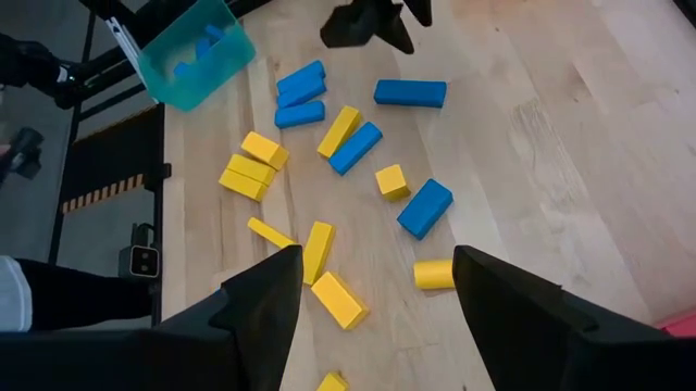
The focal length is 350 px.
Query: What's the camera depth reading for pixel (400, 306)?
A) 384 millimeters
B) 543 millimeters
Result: A
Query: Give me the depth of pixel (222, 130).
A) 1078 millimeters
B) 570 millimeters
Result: B
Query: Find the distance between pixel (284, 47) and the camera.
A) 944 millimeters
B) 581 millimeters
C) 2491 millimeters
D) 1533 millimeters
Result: B
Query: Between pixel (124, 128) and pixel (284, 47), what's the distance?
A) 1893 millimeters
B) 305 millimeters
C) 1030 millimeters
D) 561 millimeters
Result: A
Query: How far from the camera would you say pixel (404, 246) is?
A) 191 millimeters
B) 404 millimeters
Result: B
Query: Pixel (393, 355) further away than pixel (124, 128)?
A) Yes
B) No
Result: B
